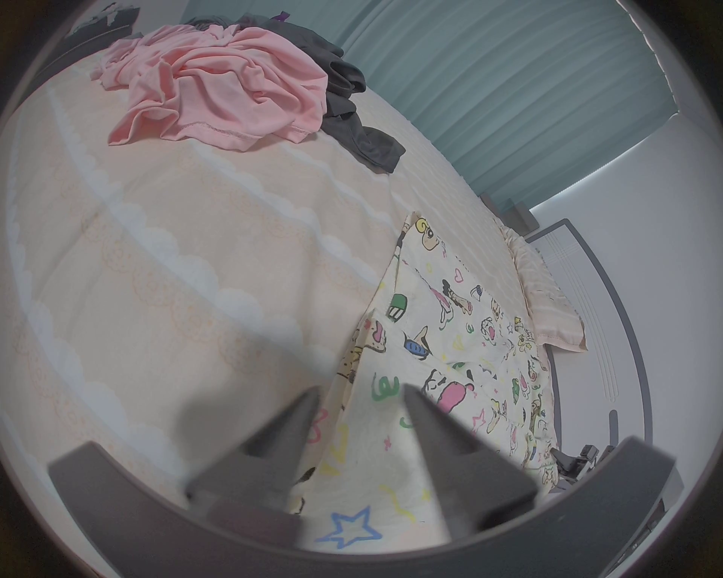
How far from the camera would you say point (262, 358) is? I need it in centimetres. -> Approximately 8.7 cm.
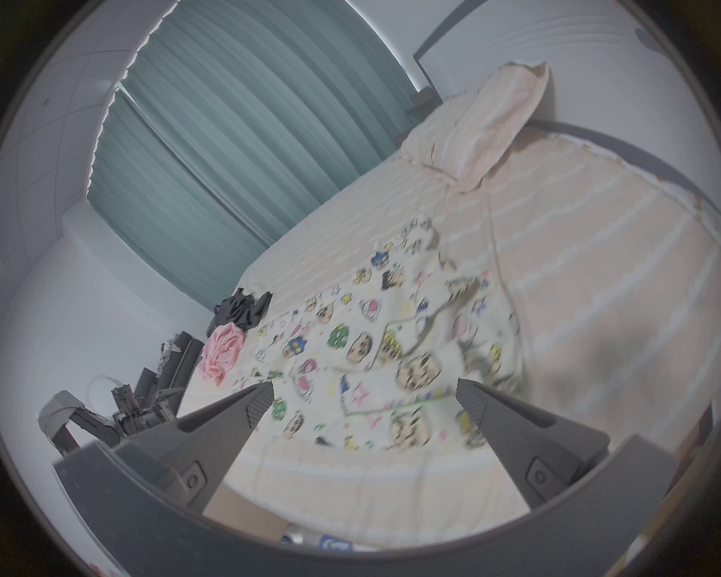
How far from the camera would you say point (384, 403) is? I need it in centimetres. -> Approximately 18.6 cm.
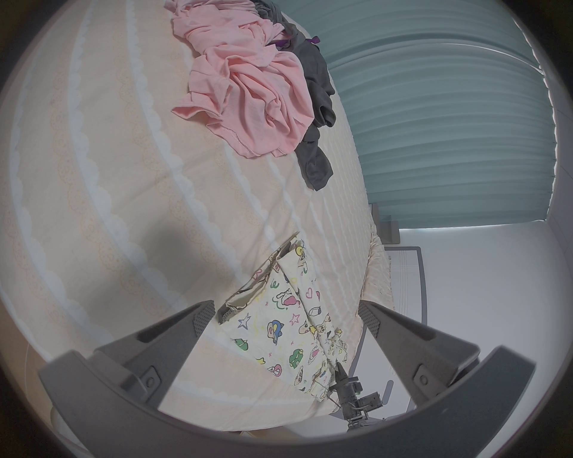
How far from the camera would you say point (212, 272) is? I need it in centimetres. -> Approximately 16.2 cm.
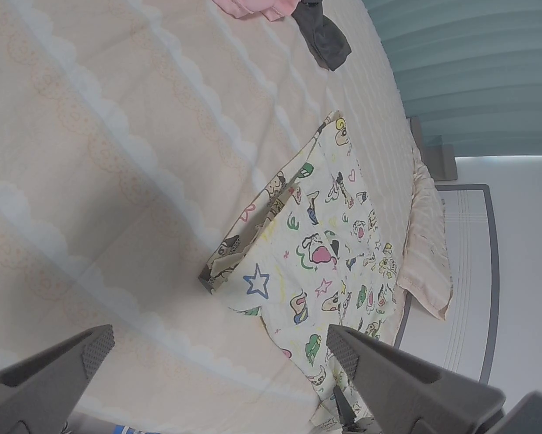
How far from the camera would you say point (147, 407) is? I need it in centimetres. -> Approximately 12.3 cm.
